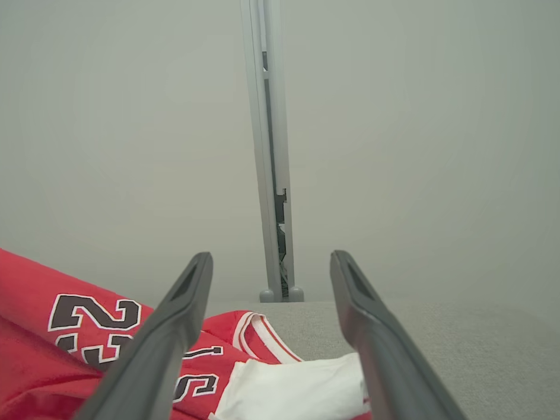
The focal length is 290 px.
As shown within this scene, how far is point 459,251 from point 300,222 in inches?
14.70

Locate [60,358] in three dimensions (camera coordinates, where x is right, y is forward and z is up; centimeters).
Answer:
(-20.2, 25.4, -13.7)

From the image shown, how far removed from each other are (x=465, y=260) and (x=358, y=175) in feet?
1.071

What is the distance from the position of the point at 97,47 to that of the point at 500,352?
2.811 ft

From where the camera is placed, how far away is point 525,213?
65.9 centimetres

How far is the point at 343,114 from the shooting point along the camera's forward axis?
63.2 cm

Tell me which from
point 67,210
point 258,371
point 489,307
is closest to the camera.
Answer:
point 258,371

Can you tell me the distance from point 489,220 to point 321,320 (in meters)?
0.508

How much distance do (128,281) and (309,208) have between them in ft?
1.650

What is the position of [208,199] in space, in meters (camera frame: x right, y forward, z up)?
(-0.169, 0.684, 0.024)

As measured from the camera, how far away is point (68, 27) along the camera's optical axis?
1.922ft

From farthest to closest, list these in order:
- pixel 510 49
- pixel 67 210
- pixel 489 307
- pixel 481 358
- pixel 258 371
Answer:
pixel 67 210, pixel 510 49, pixel 489 307, pixel 481 358, pixel 258 371

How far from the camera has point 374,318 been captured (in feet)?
0.249

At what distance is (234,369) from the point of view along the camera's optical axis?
25.6 cm

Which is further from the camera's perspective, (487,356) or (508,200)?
(508,200)

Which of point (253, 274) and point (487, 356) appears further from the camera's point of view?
point (253, 274)

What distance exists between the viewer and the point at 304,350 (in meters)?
0.335

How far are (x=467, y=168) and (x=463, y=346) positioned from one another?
43.7 cm

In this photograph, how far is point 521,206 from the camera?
2.151 ft

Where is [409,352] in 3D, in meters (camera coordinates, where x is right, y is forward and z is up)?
(0.029, 0.067, -0.032)

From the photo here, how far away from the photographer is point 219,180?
67.3 cm

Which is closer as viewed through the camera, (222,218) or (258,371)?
(258,371)

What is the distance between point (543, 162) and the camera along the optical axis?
62.8 centimetres
